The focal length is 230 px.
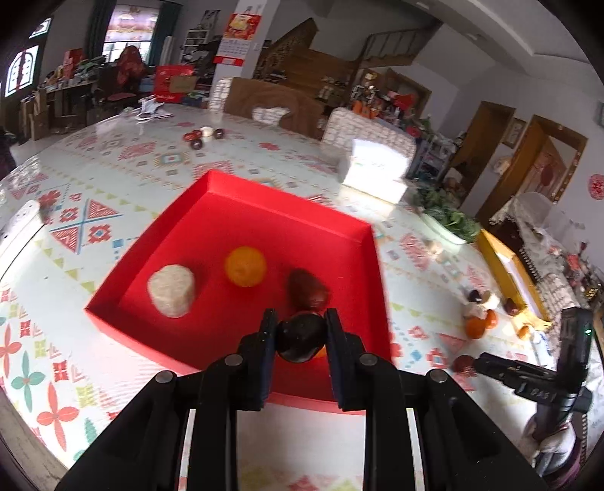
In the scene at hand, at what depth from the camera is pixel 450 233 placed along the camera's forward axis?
45.3 centimetres

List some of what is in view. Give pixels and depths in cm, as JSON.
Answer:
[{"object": "red tray", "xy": [227, 181], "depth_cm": 28.6}, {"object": "dark plum", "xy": [300, 336], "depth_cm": 10.3}]

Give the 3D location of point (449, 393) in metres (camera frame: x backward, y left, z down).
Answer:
(-0.054, -0.048, 0.045)

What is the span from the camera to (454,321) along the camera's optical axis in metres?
0.273

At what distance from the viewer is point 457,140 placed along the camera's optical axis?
295.8 centimetres

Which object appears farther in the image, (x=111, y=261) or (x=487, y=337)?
(x=487, y=337)

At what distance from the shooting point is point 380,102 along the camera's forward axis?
242.3 centimetres

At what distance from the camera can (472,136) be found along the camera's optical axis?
268.7 centimetres

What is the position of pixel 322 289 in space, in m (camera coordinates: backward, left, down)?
(-0.203, -0.019, 0.030)

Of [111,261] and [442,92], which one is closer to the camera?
[111,261]

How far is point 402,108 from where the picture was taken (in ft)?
8.087

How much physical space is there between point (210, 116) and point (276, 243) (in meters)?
0.596

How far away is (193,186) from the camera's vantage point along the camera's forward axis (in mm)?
246

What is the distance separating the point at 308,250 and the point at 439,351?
8.11 inches

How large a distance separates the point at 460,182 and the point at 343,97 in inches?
89.68

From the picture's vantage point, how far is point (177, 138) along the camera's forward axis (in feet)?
1.355

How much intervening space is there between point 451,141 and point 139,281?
4398mm

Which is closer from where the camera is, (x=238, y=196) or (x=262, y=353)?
(x=262, y=353)
